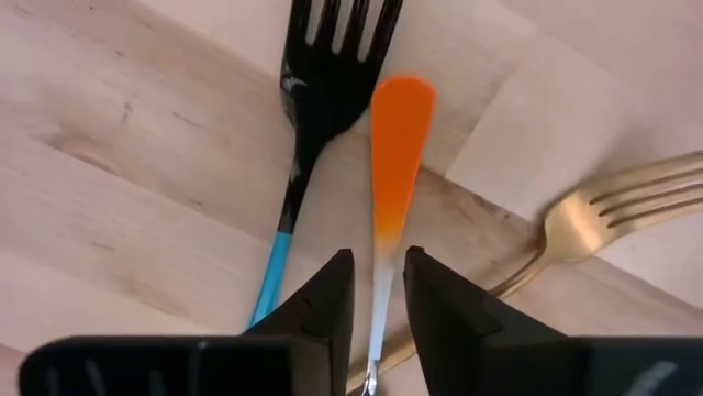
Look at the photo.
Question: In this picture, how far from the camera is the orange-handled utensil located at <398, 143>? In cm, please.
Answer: 9.5 cm

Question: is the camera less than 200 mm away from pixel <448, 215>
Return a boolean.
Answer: true

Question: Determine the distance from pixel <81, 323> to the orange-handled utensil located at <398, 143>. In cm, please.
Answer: 13.2 cm

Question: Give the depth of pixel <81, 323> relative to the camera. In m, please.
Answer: 0.130 m

